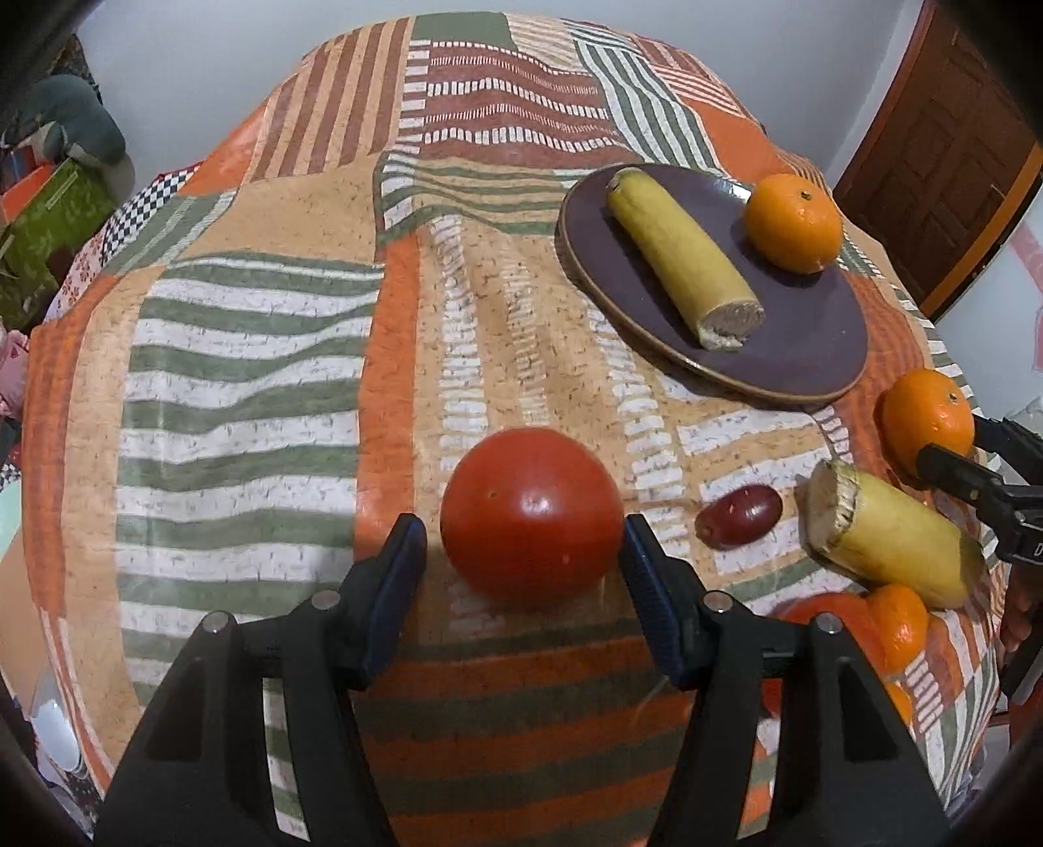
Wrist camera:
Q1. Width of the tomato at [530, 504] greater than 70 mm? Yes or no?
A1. no

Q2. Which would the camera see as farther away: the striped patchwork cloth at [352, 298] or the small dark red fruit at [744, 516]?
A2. the striped patchwork cloth

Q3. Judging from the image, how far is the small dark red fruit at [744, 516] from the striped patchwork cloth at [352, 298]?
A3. roughly 183 mm

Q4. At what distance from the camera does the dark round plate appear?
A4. roughly 164 mm

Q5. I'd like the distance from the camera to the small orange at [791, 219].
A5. roughly 168 mm

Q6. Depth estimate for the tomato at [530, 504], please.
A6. roughly 91 mm

